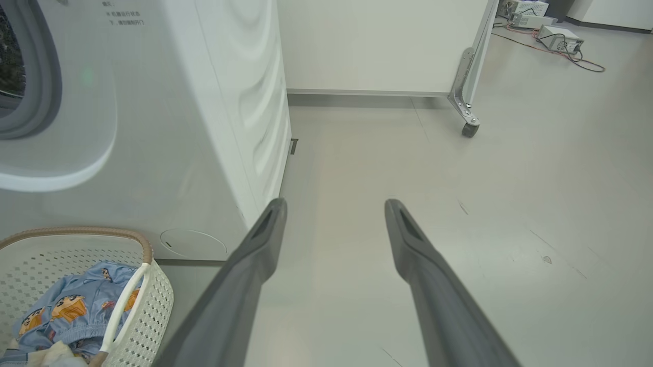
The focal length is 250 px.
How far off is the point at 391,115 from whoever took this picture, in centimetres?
Roughly 98.2 cm from the viewpoint.
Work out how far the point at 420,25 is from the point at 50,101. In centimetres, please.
About 91.6 cm apart.
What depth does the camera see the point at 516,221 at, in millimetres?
I'd estimate 601 mm.
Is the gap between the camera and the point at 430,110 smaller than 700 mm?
no
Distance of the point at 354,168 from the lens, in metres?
Around 0.747 m.
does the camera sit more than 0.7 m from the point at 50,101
no
